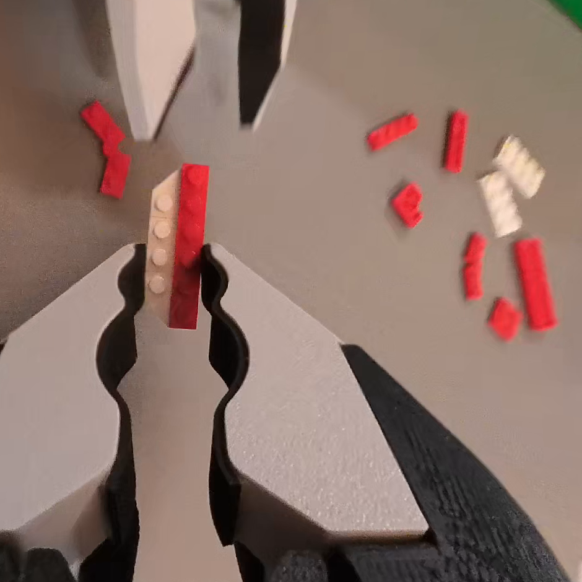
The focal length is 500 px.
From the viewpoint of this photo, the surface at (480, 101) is 0.30 m away.
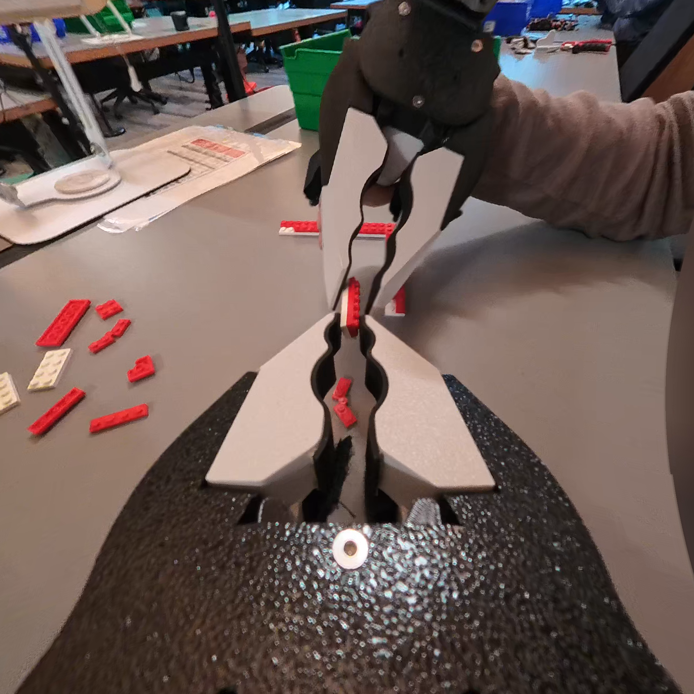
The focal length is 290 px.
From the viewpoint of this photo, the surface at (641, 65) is 0.80 m away.
